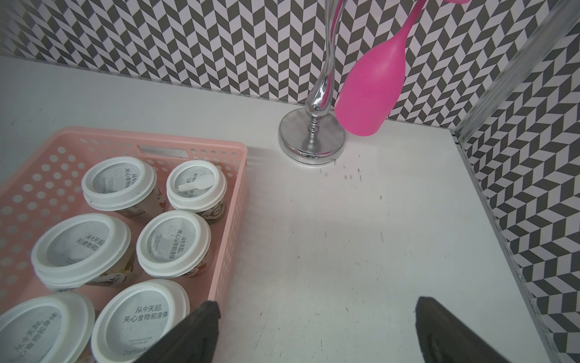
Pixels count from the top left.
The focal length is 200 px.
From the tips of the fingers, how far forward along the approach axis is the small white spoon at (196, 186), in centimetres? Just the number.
18.1
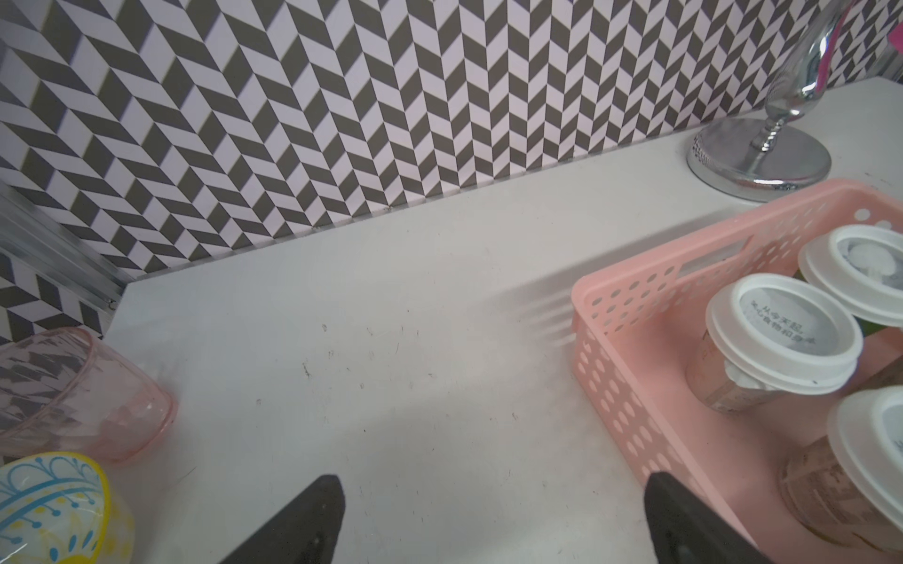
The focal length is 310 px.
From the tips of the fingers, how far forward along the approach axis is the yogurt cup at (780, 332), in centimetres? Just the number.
9.2
